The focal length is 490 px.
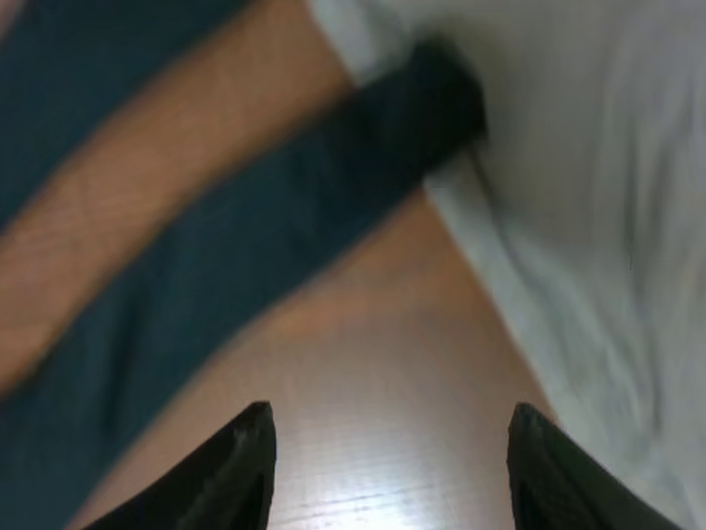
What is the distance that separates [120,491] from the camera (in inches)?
10.04

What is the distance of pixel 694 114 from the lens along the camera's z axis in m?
0.203

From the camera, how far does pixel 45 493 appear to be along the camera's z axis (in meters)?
0.264

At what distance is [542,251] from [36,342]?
26.3 centimetres

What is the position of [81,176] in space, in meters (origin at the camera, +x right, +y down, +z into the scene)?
(-0.144, -0.047, 0.268)

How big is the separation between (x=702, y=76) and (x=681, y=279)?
0.092 meters

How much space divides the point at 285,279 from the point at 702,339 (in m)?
0.188

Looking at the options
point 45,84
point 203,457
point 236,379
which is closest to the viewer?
point 203,457

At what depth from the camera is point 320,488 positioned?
0.232 m

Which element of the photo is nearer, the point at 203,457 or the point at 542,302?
the point at 203,457

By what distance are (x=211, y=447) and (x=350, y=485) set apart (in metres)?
0.172

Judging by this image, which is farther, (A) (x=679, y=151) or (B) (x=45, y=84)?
(B) (x=45, y=84)

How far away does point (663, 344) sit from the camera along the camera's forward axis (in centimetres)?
19.7

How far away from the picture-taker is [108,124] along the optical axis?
266mm

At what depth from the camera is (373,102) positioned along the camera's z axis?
0.771ft

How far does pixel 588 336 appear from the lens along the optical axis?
205mm

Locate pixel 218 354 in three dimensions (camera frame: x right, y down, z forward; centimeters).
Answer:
(-6.6, 4.4, 24.7)

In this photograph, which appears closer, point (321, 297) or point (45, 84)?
point (321, 297)

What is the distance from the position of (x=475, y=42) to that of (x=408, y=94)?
0.040m

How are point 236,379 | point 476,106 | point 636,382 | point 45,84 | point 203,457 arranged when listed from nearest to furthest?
point 203,457, point 636,382, point 476,106, point 236,379, point 45,84

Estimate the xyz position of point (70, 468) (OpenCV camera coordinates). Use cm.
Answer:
(-14.5, 10.5, 26.1)

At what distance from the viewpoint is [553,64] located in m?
0.218

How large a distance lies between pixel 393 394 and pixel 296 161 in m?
0.122
